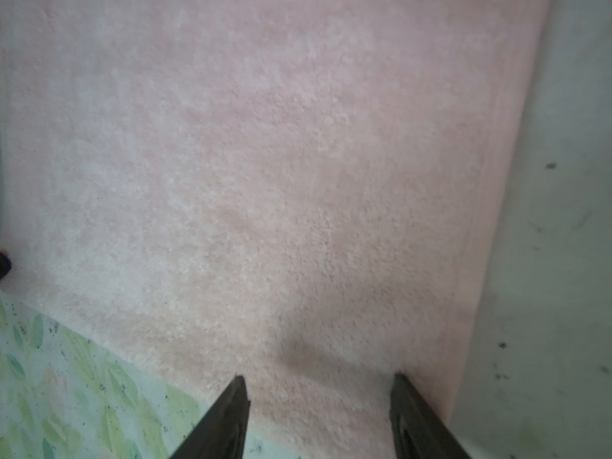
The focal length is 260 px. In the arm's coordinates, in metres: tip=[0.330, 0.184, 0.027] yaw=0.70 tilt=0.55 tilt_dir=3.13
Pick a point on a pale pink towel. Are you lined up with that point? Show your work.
Pale pink towel: at (256, 158)
Going straight down, the gripper lands at: (330, 368)
Offset right in the picture ≈ -0.031 m
Offset up in the picture ≈ 0.081 m
Picture right, in the arm's axes = (cos(yaw), sin(yaw)) = (cos(0.70), sin(0.70)) = (0.765, 0.644)
Picture up, in the arm's axes = (-sin(yaw), cos(yaw)) = (-0.644, 0.765)
Move = offset right × picture right + offset up × picture up = -0.031 × (0.765, 0.644) + 0.081 × (-0.644, 0.765) = (-0.076, 0.042) m
New position = tip + move = (0.330, 0.184) + (-0.076, 0.042) = (0.254, 0.226) m
Distance to move = √((-0.076)² + 0.042²) = 0.087 m
Lined up (within 0.02 m)? 0.087 ≥ 0.02, so no
